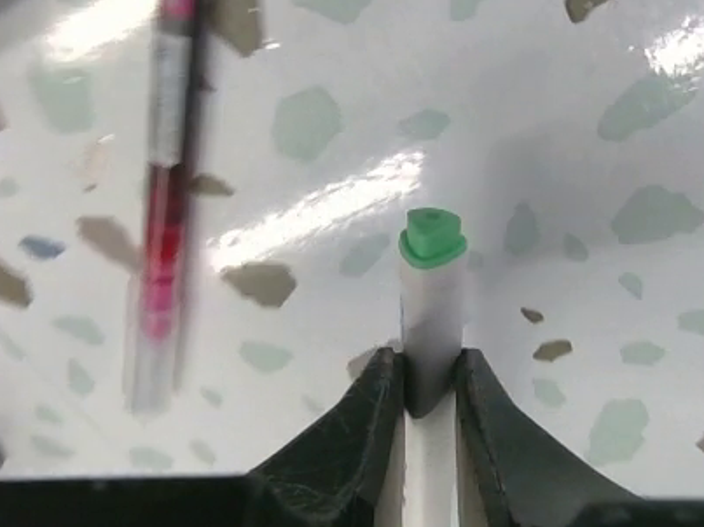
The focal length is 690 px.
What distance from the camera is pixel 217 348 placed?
0.658ft

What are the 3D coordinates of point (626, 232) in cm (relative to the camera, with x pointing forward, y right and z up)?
(15.3, 6.3, 0.7)

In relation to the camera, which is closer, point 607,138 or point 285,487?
point 285,487

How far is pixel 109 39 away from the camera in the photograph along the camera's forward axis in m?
0.16

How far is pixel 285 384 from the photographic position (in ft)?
0.66

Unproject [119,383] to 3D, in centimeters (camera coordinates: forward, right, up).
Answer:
(21.7, -7.0, -3.7)

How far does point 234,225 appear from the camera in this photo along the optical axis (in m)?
0.18

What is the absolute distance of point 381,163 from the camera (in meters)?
0.16

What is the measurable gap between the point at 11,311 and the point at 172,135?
8.9 centimetres

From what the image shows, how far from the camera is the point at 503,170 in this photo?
15.2 cm

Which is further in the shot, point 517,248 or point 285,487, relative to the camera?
point 517,248

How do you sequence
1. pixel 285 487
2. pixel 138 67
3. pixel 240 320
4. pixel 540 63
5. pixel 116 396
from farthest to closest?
pixel 116 396
pixel 240 320
pixel 138 67
pixel 540 63
pixel 285 487

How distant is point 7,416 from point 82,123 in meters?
0.12

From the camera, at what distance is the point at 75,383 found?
22.2cm

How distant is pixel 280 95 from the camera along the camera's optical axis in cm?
15.6

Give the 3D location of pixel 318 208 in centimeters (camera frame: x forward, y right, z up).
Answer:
(16.9, -0.8, 1.3)

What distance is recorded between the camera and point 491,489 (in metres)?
0.07

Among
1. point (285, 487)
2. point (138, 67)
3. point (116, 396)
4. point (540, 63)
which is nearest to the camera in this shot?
point (285, 487)

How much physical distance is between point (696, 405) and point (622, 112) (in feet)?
0.28

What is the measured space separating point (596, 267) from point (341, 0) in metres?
0.08

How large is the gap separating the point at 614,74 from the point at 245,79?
0.08m

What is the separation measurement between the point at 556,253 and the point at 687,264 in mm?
31
